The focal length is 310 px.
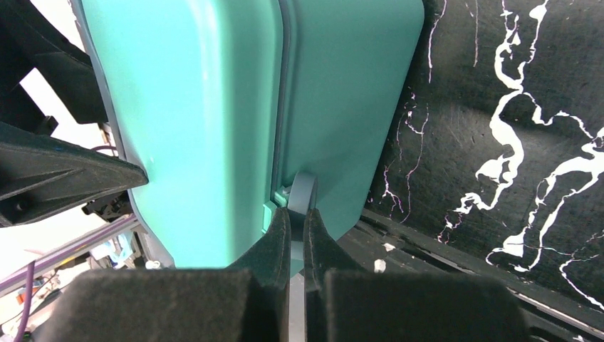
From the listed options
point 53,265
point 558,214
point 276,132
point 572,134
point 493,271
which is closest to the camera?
point 276,132

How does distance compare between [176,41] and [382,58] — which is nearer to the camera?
[176,41]

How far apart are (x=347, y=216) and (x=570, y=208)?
0.484ft

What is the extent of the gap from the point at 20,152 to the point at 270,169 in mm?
141

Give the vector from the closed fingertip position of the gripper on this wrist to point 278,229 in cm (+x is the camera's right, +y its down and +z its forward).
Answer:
(-0.7, 0.1, -3.6)

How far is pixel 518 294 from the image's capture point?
0.24 metres

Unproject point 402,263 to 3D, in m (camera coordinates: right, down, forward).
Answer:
(0.099, 0.089, 0.306)

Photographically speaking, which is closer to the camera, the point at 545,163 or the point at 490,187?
the point at 545,163

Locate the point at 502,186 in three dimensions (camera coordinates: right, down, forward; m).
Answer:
(0.140, 0.009, 0.215)

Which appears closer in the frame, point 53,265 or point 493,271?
point 493,271

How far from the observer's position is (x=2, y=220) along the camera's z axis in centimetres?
18.1

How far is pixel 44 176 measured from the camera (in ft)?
0.60

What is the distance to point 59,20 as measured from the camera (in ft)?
1.88

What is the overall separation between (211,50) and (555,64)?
18.5cm

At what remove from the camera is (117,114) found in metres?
0.20

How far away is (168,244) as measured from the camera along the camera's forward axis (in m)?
0.24

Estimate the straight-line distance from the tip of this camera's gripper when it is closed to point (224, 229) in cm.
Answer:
4.3

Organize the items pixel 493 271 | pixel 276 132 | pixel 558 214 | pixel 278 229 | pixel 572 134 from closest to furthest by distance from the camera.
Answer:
pixel 278 229, pixel 276 132, pixel 572 134, pixel 558 214, pixel 493 271

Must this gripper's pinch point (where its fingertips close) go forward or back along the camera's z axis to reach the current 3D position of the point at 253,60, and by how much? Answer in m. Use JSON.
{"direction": "back", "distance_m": 0.028}

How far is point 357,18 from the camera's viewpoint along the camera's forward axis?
155 millimetres

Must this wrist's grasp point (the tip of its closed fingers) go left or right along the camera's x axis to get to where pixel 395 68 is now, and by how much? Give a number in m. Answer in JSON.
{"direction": "right", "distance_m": 0.063}

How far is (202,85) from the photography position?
0.404 ft

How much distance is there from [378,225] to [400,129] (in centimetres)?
10.5

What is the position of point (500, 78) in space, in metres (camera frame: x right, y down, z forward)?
(0.123, -0.060, 0.190)

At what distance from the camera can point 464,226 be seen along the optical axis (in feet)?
0.80

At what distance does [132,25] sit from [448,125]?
20.3cm

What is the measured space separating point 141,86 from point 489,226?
252 millimetres
